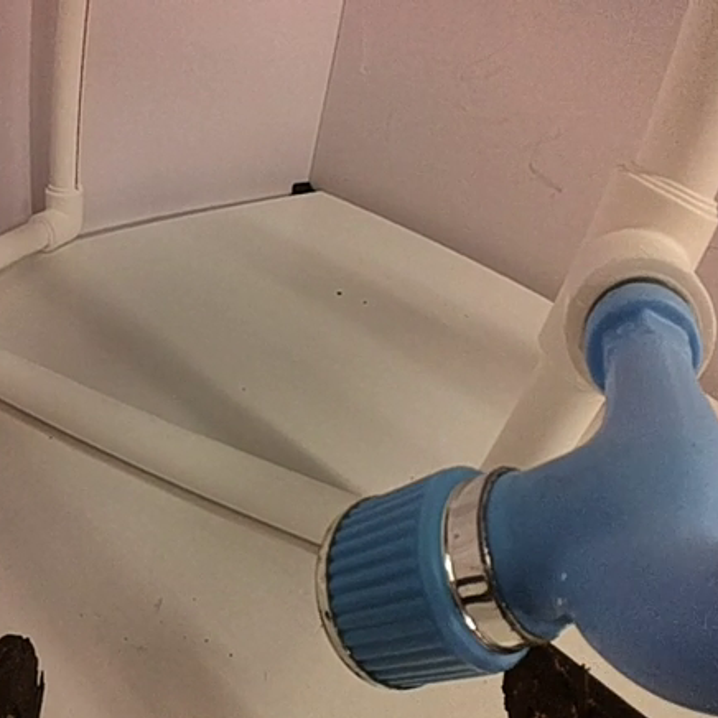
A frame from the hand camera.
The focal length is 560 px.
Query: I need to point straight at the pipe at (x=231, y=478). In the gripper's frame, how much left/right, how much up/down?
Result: 2.1 cm left and 5.5 cm down
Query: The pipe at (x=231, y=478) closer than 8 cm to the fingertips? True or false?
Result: false
